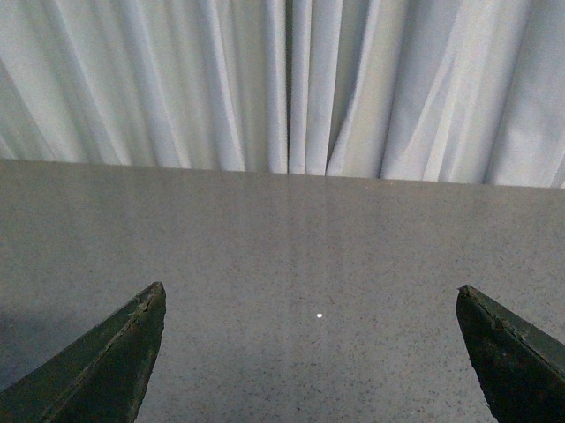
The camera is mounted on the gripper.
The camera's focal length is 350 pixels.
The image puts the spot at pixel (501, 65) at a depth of 536 millimeters.
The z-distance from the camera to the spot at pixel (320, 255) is 481 millimeters.
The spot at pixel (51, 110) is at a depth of 731 millimeters.
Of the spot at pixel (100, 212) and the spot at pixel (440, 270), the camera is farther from the spot at pixel (100, 212).
